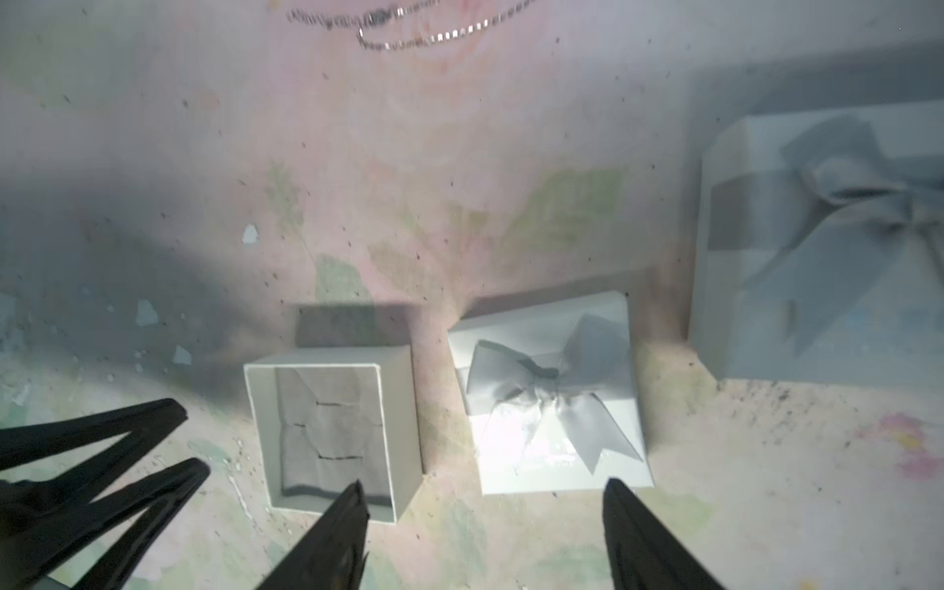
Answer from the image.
### To get the tool pointing straight at the grey bow-topped box at (x=817, y=302), which way do I go and by how much?
1: right 4.1 inches and up 1.7 inches
2: left 4.1 inches and up 1.7 inches
3: right 4.1 inches and down 1.7 inches
4: left 4.1 inches and down 1.7 inches
1

### how far till the fingertips are even with the grey bow-topped box at (x=817, y=302)
1: 2.4 inches
2: 4.6 inches
3: 0.6 inches
4: 1.2 inches
4

